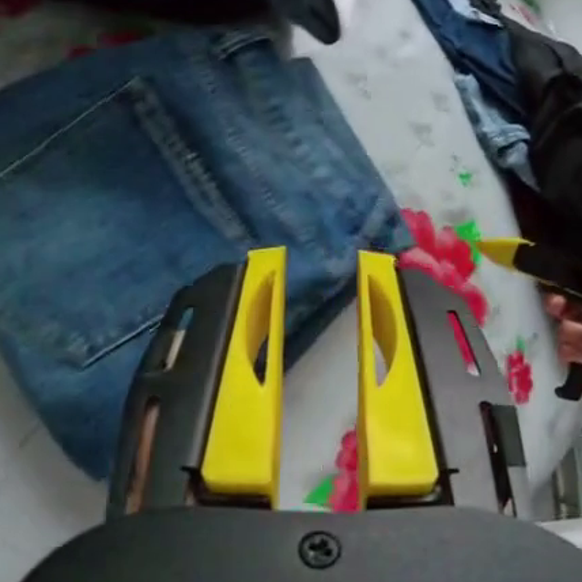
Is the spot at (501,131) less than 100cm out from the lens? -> yes
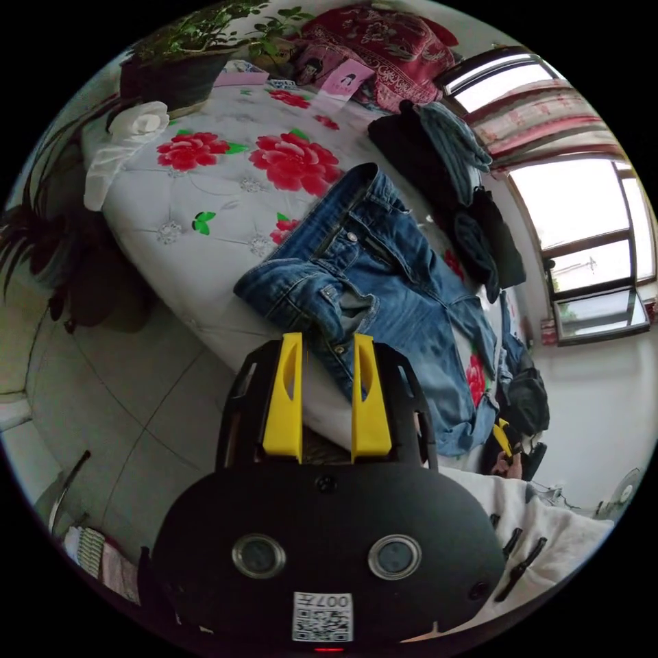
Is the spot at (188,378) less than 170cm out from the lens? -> yes
